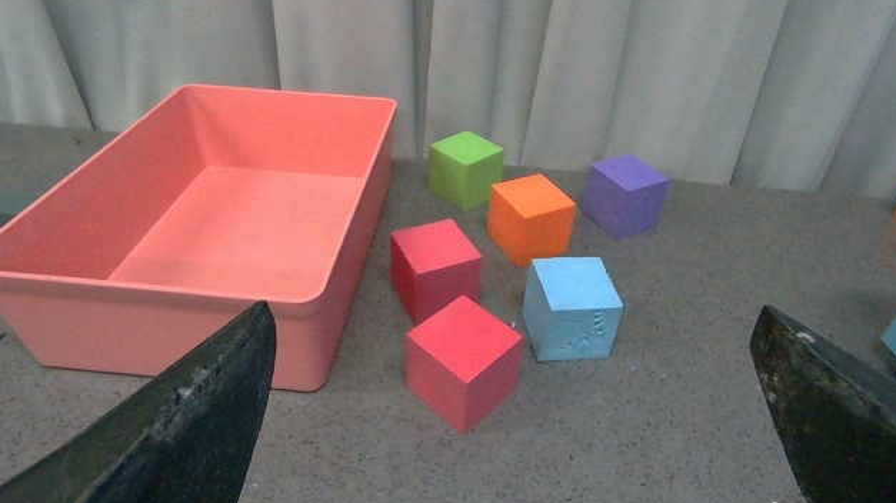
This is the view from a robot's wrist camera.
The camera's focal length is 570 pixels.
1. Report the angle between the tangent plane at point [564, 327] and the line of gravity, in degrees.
2
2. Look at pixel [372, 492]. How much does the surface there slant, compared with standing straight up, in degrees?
90
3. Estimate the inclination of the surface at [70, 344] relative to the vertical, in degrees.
6
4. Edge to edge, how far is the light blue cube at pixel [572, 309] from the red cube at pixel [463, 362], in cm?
4
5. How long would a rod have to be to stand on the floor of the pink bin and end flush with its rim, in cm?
10
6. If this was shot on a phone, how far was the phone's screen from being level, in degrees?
53
